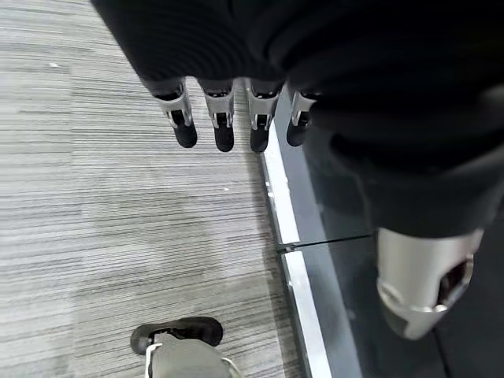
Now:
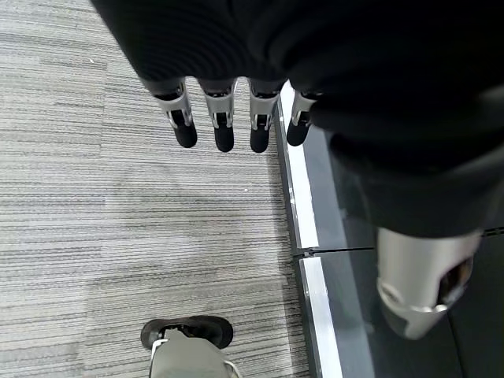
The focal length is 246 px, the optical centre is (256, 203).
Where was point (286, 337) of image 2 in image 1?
[274, 330]
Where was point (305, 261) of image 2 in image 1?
[287, 255]
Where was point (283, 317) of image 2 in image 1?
[271, 311]
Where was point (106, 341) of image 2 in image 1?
[96, 351]
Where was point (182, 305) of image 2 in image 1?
[170, 309]
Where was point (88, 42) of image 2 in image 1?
[48, 45]
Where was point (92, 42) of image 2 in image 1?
[52, 44]
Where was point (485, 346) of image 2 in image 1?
[457, 322]
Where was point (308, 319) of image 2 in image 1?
[293, 311]
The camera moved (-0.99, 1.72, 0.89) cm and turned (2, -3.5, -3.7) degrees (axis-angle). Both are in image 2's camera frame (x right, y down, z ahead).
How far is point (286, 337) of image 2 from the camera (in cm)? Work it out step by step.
Same point in image 1: (274, 330)
Lens distortion: small
With the camera's turn undone = (274, 330) rotated by (-2, 3.5, 3.7) degrees = (281, 343)
Parallax in y = 343 − 337 = 6 px, too small to triangulate
Depth by eye ≈ 59.7 cm
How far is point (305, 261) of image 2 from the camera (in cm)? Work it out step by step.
Same point in image 1: (287, 255)
Lens distortion: small
With the camera's turn undone = (287, 255) rotated by (-2, 3.5, 3.7) degrees = (299, 267)
Parallax in x = 299 − 305 = -6 px, too small to triangulate
Depth by eye ≈ 50.7 cm
